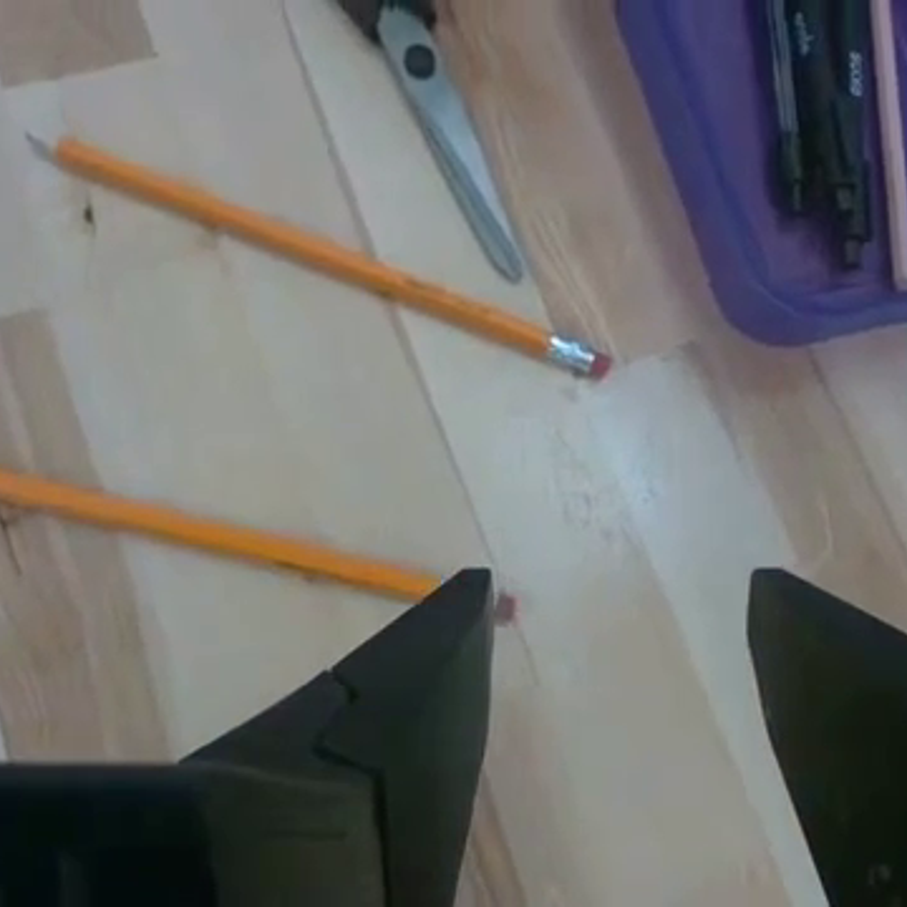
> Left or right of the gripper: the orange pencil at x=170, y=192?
left
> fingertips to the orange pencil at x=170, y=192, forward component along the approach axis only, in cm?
16.1
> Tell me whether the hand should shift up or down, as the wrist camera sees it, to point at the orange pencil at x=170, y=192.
up
